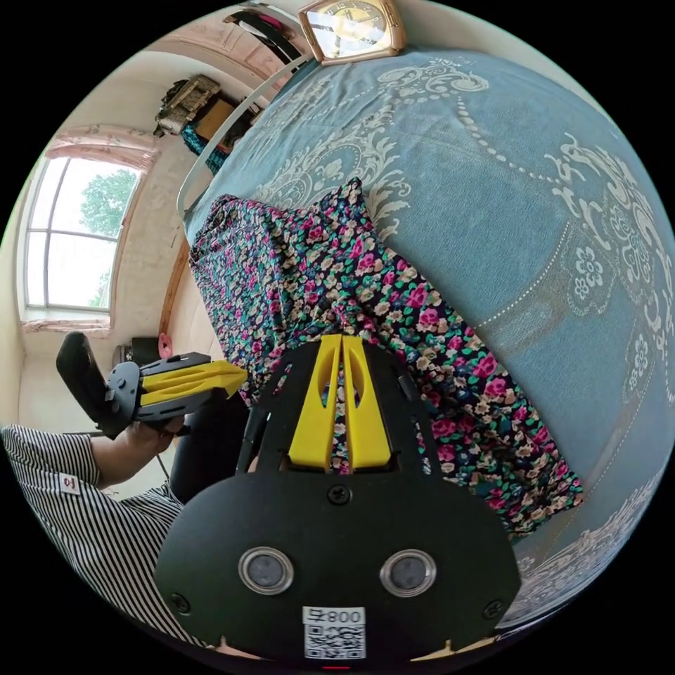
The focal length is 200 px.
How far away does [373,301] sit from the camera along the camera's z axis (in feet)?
0.677

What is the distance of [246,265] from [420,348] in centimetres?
32.4

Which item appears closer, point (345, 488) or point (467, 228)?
point (345, 488)

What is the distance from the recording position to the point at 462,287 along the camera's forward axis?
0.172 meters

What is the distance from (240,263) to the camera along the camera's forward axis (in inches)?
13.11

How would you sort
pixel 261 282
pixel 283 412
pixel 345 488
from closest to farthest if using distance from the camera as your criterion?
pixel 345 488
pixel 283 412
pixel 261 282

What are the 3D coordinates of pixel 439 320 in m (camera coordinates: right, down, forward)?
(0.093, -0.022, 0.172)

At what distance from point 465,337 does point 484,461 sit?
12.1cm

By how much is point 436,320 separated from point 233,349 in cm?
32.2

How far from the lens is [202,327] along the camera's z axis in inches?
80.12

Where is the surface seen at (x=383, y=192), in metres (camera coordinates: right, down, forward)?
(0.057, -0.200, 0.213)

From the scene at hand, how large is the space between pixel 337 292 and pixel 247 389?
207mm

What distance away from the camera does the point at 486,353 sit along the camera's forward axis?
0.490 feet

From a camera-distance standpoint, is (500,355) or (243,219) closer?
(500,355)

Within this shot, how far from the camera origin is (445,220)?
0.578ft

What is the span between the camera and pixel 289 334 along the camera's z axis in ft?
0.902

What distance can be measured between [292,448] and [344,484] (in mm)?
23

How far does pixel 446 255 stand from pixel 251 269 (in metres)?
0.309

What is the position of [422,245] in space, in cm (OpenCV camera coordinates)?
(9.1, -10.9, 19.2)

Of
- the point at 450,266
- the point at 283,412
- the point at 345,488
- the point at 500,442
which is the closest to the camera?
the point at 345,488

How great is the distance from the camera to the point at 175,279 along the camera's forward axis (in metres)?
2.636

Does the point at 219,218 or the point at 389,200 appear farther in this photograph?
the point at 219,218

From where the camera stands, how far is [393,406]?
0.077m
